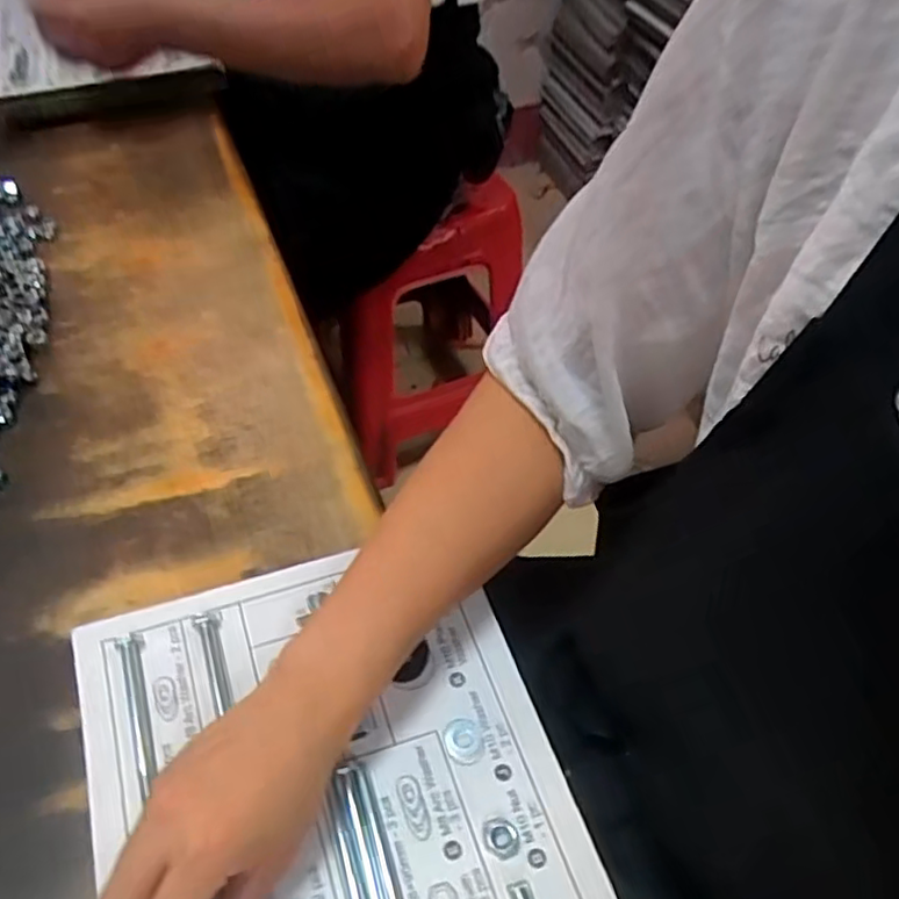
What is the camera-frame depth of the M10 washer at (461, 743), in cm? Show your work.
Edge pixels: (464, 718), (464, 764)
True size across the view ≈ 2.5 cm
Size in the image = 764 − 718 = 46 px
Focal length ≈ 730 px
Distance = focal length × true size / size in the image = 730 × 2.5 / 46 = 39.7 cm
